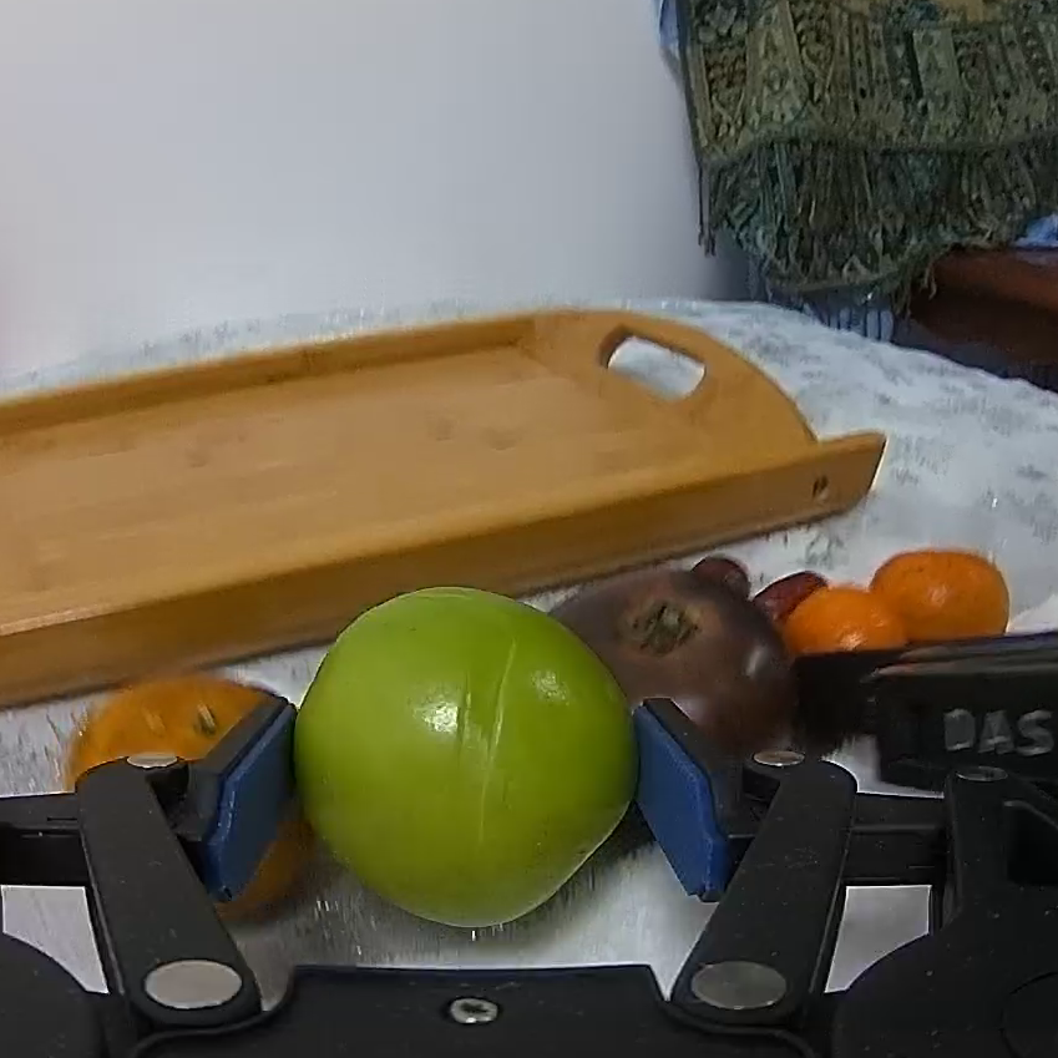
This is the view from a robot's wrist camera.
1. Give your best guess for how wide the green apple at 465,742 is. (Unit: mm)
Close to 52mm.
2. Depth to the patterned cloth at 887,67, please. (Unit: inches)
Approximately 31.9in.
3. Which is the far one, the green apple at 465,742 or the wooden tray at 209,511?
It would be the wooden tray.
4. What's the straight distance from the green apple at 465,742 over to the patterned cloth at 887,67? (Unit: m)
They're about 0.930m apart.
